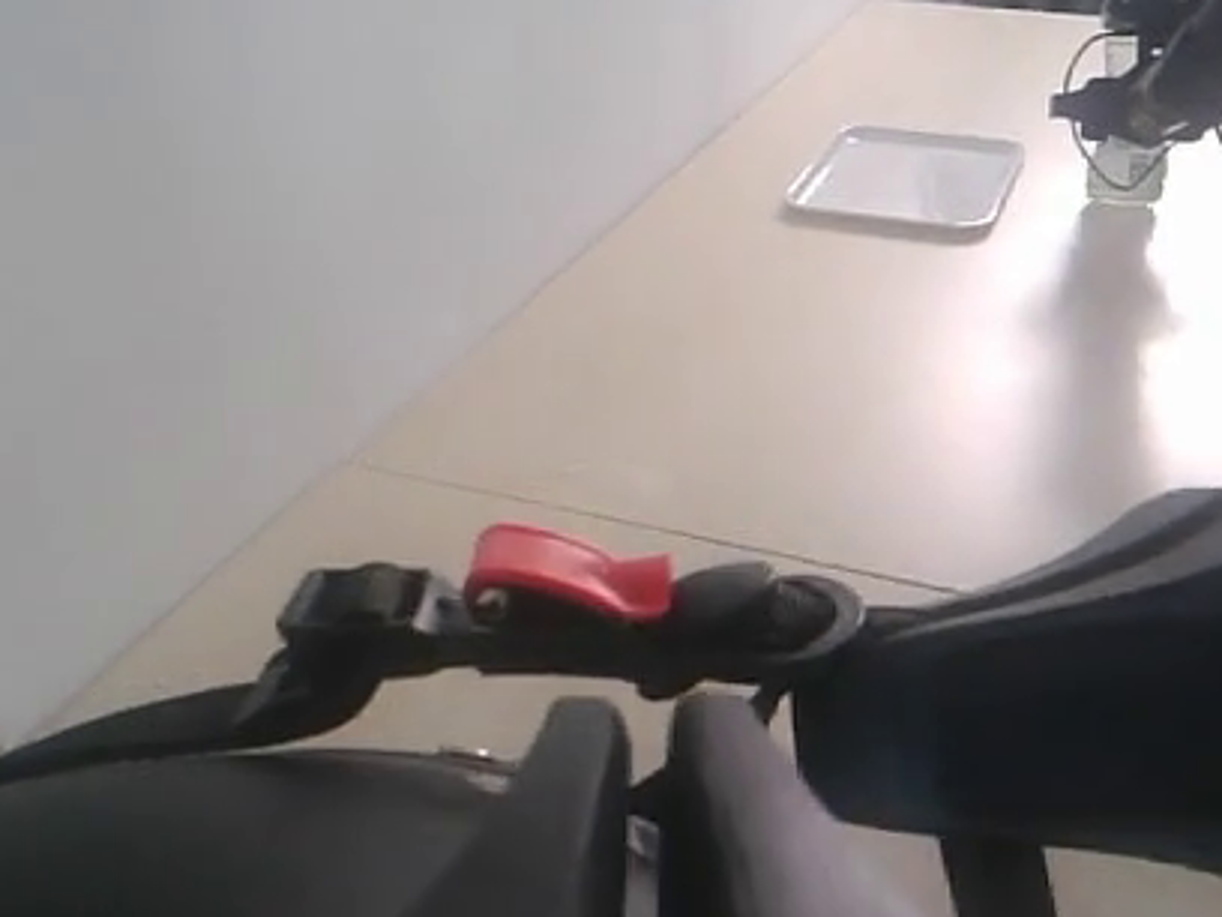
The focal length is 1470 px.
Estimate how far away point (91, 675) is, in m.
0.585
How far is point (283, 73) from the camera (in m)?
0.619
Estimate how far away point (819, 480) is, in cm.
69.3
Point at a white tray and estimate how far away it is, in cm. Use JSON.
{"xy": [882, 175], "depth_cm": 101.6}
